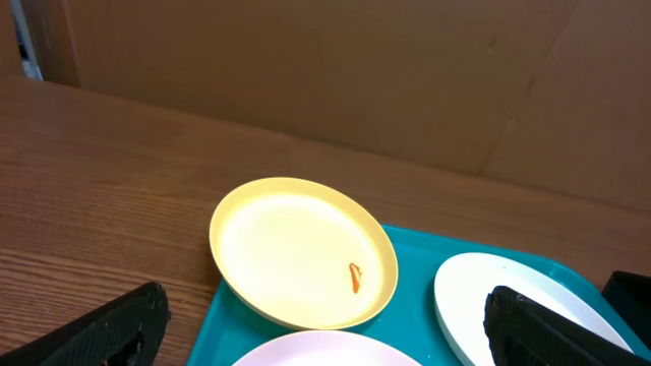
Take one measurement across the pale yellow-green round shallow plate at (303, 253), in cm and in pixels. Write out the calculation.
Actual size ≈ 17.8 cm
Opposite edges: (213, 253), (394, 253)
Size in pixels = 394 - 213 = 181 px
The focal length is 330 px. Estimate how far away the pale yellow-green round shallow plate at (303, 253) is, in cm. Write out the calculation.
Distance from the camera = focal length × actual size / size in pixels = 330 × 17.8 / 181 = 32.5 cm
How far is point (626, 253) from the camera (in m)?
0.51
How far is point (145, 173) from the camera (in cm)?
41.1
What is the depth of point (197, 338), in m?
0.23
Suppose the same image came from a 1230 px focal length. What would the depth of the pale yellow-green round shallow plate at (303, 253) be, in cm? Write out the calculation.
Distance from the camera = focal length × actual size / size in pixels = 1230 × 17.8 / 181 = 121.0 cm
